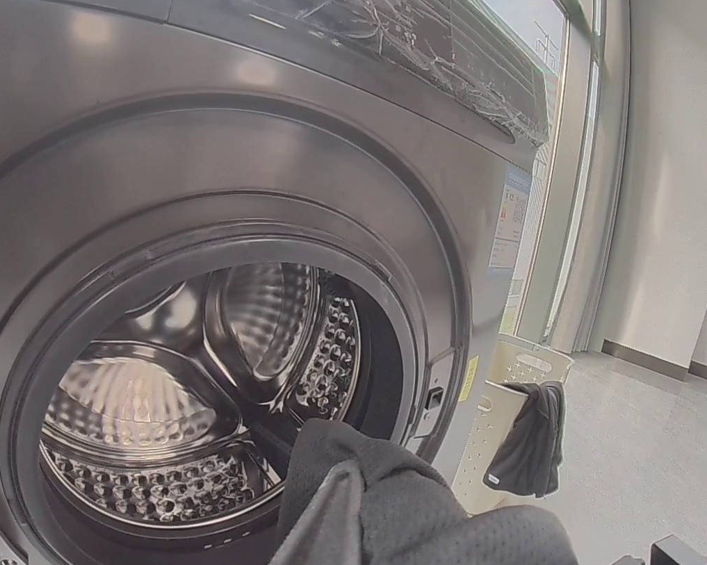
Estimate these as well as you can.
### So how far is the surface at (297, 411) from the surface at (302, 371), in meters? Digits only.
0.068

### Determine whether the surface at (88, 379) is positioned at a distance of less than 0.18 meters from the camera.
No.

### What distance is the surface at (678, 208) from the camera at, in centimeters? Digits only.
162.0

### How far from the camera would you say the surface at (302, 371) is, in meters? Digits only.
0.610

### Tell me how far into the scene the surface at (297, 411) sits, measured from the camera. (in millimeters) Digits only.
583

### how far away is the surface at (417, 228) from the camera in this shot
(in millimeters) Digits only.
281

